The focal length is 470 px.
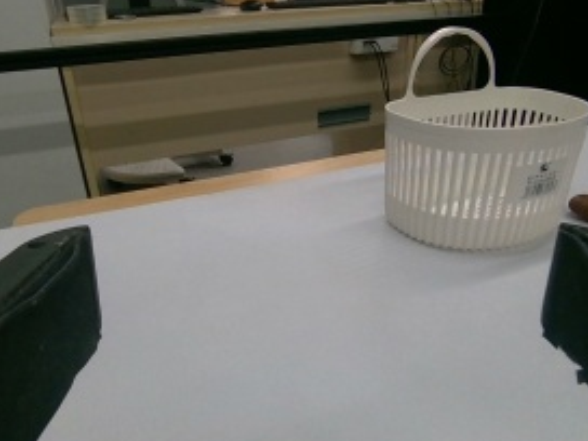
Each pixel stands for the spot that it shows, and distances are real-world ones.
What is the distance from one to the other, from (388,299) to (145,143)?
1312 millimetres

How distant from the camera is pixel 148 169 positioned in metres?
2.025

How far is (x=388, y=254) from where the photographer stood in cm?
37.5

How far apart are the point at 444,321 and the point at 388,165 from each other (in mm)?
142

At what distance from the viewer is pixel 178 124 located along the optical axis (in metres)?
1.491

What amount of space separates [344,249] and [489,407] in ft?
0.556

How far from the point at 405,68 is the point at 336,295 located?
154.7cm

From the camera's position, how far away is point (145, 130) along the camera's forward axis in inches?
57.49

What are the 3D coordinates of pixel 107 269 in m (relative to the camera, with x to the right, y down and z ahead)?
(-0.147, 0.038, 0.360)

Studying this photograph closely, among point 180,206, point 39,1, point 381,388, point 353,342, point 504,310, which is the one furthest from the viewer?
point 39,1

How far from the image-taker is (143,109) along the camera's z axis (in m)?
1.423

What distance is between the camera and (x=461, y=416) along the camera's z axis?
23.4 cm

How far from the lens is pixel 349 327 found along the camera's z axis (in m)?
0.296

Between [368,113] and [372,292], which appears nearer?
[372,292]

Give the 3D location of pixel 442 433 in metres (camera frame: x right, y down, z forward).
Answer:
(0.069, 0.100, 0.225)

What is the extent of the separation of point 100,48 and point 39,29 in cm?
29.8

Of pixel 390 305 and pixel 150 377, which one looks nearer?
pixel 150 377

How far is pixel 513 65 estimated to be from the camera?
147.1 cm

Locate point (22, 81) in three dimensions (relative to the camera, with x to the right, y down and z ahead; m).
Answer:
(-0.742, -0.381, 1.232)

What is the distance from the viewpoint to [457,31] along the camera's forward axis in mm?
397

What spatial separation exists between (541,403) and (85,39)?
4.379ft

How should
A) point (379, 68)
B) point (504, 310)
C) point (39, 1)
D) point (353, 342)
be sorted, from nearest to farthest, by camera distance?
point (353, 342)
point (504, 310)
point (39, 1)
point (379, 68)

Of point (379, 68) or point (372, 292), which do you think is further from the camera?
point (379, 68)
